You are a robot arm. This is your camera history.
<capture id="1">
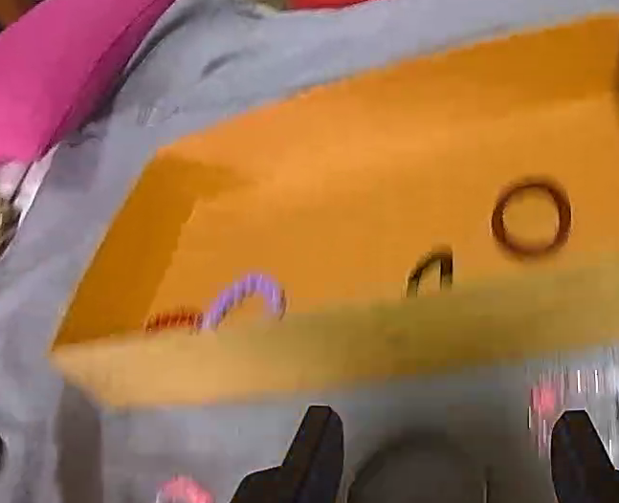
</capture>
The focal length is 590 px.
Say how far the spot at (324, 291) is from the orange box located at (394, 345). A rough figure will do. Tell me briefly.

95 mm

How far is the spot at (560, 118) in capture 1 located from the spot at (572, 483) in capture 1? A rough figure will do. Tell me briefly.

It comes to 311 mm.

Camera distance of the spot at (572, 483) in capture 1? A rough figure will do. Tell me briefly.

It's 90 mm away.

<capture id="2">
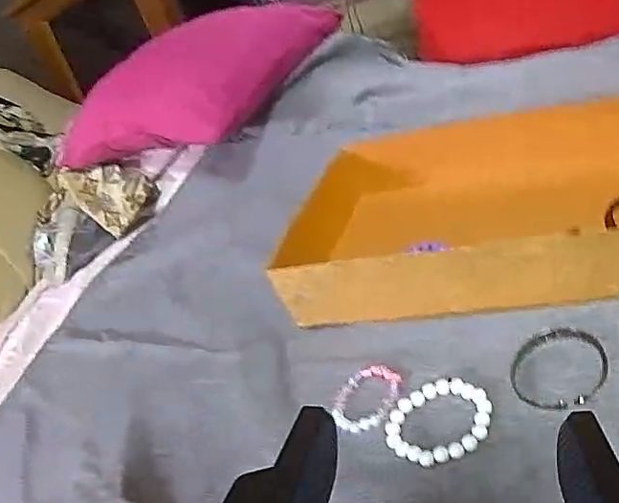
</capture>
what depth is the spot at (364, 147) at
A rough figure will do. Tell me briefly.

Close to 598 mm.

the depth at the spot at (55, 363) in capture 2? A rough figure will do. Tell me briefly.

Depth: 649 mm.

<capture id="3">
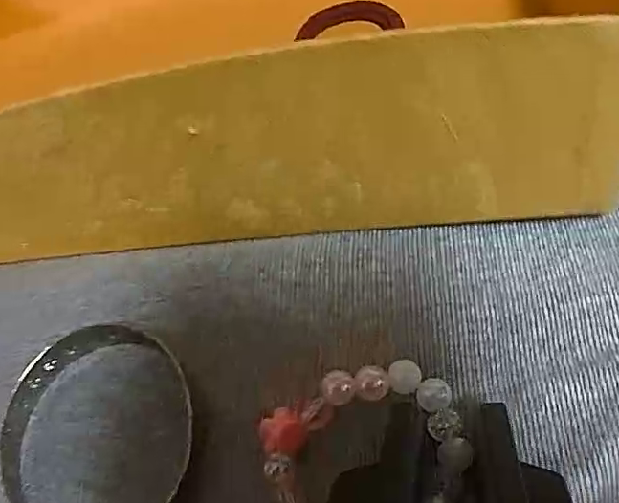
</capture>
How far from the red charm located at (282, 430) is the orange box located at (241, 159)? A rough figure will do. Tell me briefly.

65 mm or so.

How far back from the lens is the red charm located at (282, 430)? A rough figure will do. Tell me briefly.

The red charm located at (282, 430) sits about 126 mm away.

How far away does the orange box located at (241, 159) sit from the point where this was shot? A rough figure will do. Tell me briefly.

Approximately 143 mm.

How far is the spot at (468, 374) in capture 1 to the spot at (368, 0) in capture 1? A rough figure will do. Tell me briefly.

About 641 mm apart.

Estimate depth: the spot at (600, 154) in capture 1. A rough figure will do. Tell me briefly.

The spot at (600, 154) in capture 1 sits about 310 mm away.

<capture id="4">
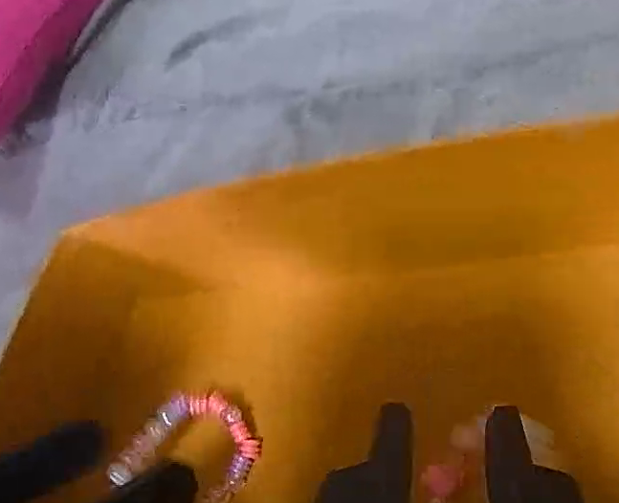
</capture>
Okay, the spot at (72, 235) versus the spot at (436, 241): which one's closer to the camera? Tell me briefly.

The spot at (436, 241), it seems.

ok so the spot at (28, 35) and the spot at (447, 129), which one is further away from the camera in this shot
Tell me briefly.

The spot at (28, 35), I'd say.

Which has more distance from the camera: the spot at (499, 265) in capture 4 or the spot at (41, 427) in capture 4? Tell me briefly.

The spot at (41, 427) in capture 4 is further away.

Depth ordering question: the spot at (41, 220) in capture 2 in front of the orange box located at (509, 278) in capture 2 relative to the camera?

no

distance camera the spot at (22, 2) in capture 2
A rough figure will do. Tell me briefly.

Close to 1186 mm.

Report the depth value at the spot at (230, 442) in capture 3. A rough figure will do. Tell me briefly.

Roughly 133 mm from the viewpoint.

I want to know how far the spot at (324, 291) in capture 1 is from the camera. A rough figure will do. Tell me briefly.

Looks like 341 mm.

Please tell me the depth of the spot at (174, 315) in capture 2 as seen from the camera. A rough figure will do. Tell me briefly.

Approximately 609 mm.

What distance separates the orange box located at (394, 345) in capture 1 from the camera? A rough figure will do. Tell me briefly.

The depth is 251 mm.

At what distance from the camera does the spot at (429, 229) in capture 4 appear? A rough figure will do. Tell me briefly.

It's roughly 210 mm from the lens.

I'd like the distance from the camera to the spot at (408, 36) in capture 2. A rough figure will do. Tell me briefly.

1200 mm or so.

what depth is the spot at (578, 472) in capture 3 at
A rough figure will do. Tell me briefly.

It's about 108 mm away.

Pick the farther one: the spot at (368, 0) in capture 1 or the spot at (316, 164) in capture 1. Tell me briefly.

The spot at (368, 0) in capture 1.

